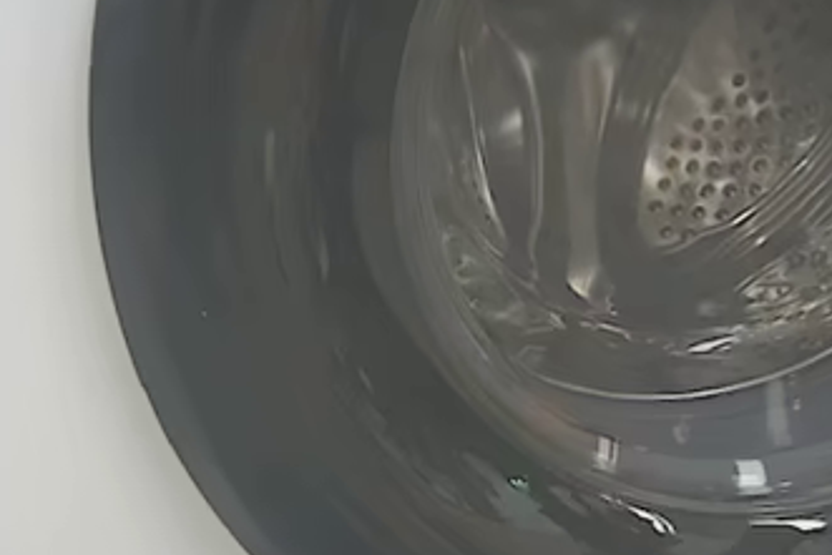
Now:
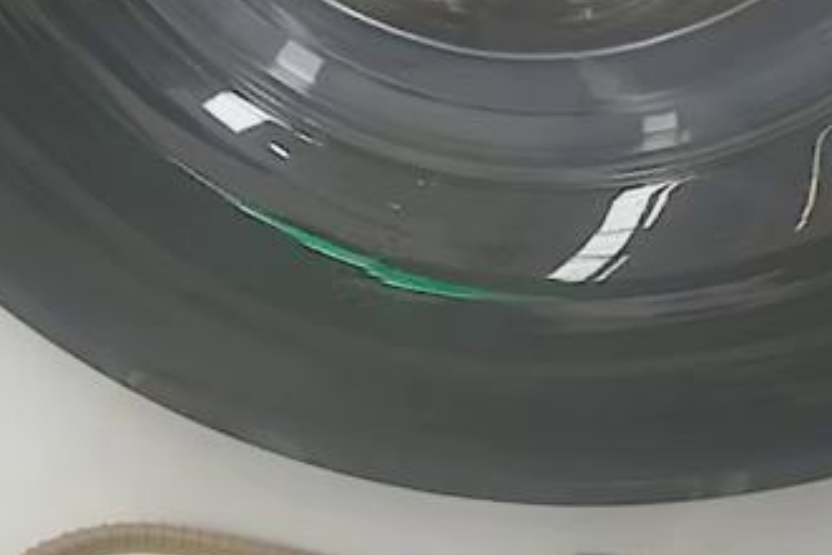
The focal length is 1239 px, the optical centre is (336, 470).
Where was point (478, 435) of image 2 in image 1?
out of view
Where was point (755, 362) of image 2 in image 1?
out of view
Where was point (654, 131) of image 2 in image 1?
out of view
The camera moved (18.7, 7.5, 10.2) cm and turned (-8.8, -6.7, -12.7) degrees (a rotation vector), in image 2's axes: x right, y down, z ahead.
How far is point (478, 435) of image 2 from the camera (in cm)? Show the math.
Same point in image 1: out of view, so can't triangulate
Depth ≈ 39.1 cm
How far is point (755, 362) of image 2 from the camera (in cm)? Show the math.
Same point in image 1: out of view, so can't triangulate
Depth ≈ 36.3 cm
